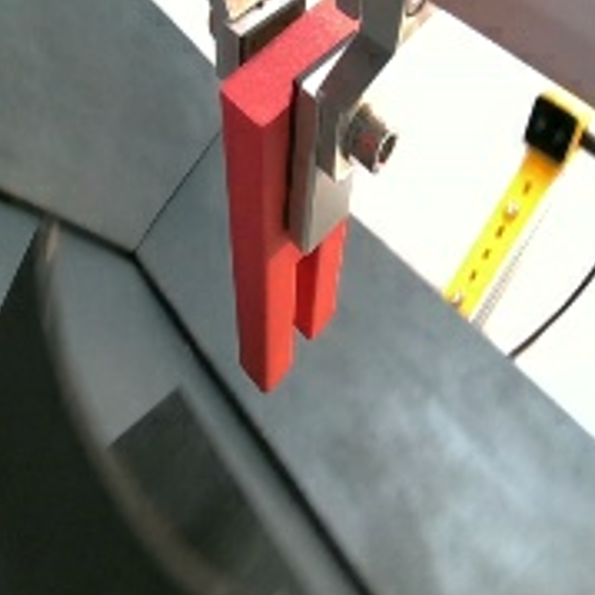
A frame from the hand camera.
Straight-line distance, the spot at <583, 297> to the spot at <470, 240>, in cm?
10.9
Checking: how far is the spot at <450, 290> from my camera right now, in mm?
523
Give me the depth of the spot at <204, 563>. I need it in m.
0.211
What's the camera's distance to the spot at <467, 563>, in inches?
13.1
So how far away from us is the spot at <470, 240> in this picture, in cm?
55.4
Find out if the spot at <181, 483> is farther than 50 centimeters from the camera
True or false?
False.
